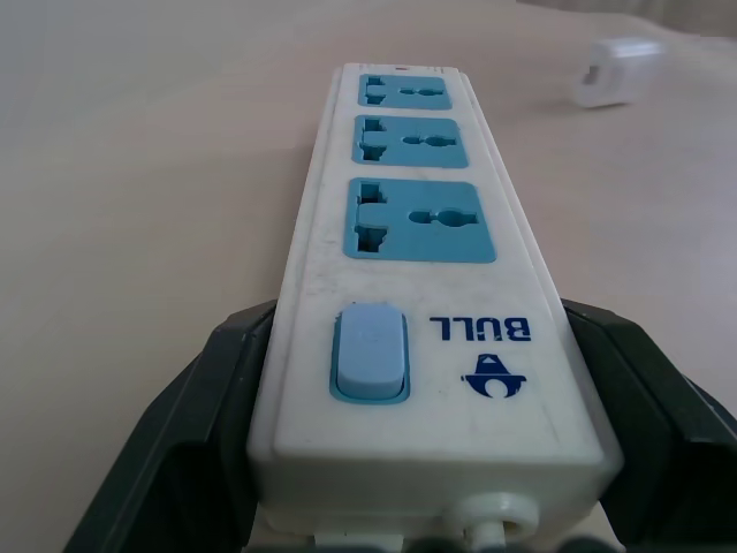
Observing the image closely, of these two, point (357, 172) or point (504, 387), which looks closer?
point (504, 387)

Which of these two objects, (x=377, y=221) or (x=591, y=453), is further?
(x=377, y=221)

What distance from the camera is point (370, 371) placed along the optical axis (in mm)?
70

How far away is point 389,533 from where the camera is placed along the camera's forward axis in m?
0.08

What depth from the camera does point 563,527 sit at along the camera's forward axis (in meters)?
0.07

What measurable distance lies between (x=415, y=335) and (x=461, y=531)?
1.25 inches

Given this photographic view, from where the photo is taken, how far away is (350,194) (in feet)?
0.37

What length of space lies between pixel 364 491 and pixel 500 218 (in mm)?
71

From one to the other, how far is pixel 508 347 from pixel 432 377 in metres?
0.01

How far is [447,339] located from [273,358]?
1.15 inches

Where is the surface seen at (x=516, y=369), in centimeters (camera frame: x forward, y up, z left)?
(7.4, -1.5, -2.4)

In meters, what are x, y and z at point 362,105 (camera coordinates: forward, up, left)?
(0.156, 0.060, 0.002)

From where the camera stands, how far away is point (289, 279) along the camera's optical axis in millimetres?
92

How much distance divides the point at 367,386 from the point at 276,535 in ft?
0.11

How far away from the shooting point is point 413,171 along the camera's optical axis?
0.12m

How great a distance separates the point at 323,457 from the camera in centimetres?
6.2

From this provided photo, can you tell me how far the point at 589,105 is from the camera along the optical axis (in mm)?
275

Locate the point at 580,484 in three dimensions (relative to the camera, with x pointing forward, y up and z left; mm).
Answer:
(66, -30, -31)

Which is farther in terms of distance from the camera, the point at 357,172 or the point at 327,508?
the point at 357,172

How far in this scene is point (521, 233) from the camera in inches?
4.19
